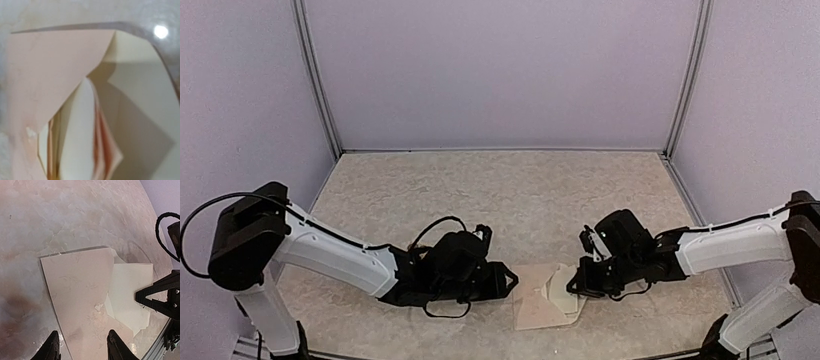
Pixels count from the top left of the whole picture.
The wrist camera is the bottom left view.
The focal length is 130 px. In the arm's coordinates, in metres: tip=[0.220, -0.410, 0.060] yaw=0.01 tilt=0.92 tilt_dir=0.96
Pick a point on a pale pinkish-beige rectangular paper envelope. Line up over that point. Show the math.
Pale pinkish-beige rectangular paper envelope: at (77, 285)
Spot straight below the gripper: (53, 326)
Gap right in the picture ≈ 0.031 m
Gap up in the picture ≈ 0.049 m
Picture right, in the arm's axes = (cos(yaw), sin(yaw)) = (cos(0.01), sin(0.01)) = (1.000, 0.010)
Picture up, in the arm's axes = (-sin(yaw), cos(yaw)) = (-0.010, 1.000)
Move = gap right × picture right + gap up × picture up = 0.031 × (1.000, 0.010) + 0.049 × (-0.010, 1.000) = (0.031, 0.049) m
Target = tip + move = (0.220, -0.410) + (0.031, 0.049) = (0.251, -0.361) m
Length of the move = √(0.031² + 0.049²) = 0.058 m
Already lined up (within 0.02 m)? 0.058 ≥ 0.02, so no
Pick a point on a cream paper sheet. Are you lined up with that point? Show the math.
Cream paper sheet: at (130, 285)
Spot straight below the gripper: (53, 326)
Gap right in the picture ≈ 0.105 m
Gap up in the picture ≈ 0.049 m
Picture right, in the arm's axes = (cos(yaw), sin(yaw)) = (cos(0.01), sin(0.01)) = (1.000, 0.010)
Picture up, in the arm's axes = (-sin(yaw), cos(yaw)) = (-0.010, 1.000)
Move = gap right × picture right + gap up × picture up = 0.105 × (1.000, 0.010) + 0.049 × (-0.010, 1.000) = (0.105, 0.050) m
Target = tip + move = (0.220, -0.410) + (0.105, 0.050) = (0.325, -0.360) m
Length of the move = √(0.105² + 0.050²) = 0.116 m
Lined up (within 0.02 m)? 0.116 ≥ 0.02, so no
